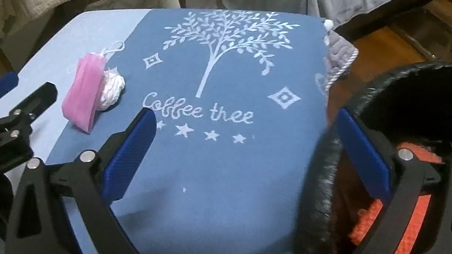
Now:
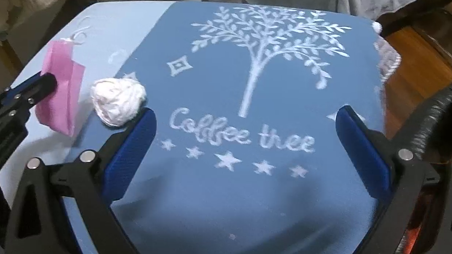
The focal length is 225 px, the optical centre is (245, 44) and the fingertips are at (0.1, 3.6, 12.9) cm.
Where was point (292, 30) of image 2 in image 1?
[247, 29]
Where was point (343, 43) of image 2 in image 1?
[290, 38]
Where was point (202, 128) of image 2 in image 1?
[166, 107]
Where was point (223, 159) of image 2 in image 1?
[181, 129]
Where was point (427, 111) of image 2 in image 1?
[361, 93]
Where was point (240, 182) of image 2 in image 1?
[193, 146]
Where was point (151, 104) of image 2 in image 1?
[129, 91]
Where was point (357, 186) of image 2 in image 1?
[289, 152]
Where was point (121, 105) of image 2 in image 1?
[105, 93]
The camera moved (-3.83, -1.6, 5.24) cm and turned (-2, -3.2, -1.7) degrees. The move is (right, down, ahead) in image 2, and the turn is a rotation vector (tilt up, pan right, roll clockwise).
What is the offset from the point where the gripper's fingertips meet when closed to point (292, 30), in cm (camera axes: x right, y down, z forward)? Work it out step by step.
Match in image 1: (247, 29)
Lens distortion: small
Corrected for the turn = (247, 29) rotated by (2, 3.2, 1.7) degrees = (260, 21)
Shift in x = 260 - 292 = -32 px
Pixels from centre = 260 - 245 = 15 px
Depth = (focal length * move right - pixels from centre * move ahead) / shift = (225 * (-3.83) - 15 * 5.24) / (-32) = (-861.75 - 78.6) / (-32) = -940.35 / (-32) = 29.4 cm
Right of the camera = (x - centre x) * depth / focal length = (292 - 245) * 29.4 / 225 = 6.1 cm
Down from the camera = (y - centre y) * depth / focal length = (30 - 44) * 29.4 / 225 = -1.8 cm
From the fingertips = (right, down, depth) - fingertips = (6.1, -1.8, 29.4) - (0.1, 3.6, 12.9) = (6.0, -5.4, 16.5) cm
If I closed now, would that point be between the fingertips? no
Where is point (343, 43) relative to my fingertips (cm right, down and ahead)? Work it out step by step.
Match in image 1: (290, 38)
Lens distortion: too large to triangulate
Depth by eye: about 25.6 cm
Right of the camera: about 12.0 cm
Down from the camera: about -0.1 cm
From the fingertips = (right, down, depth) - fingertips = (12.0, -0.1, 25.6) - (0.1, 3.6, 12.9) = (11.9, -3.7, 12.7) cm
If I closed now, would that point be between the fingertips? no
